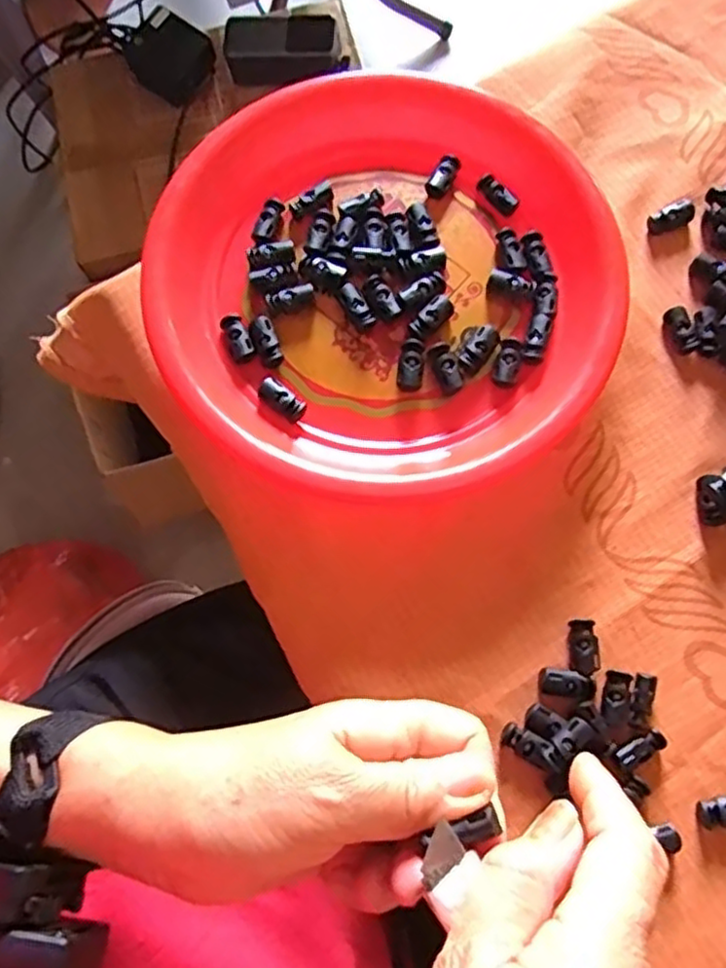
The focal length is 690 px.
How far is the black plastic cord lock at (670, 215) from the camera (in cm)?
42.3
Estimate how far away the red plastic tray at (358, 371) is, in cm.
39.4
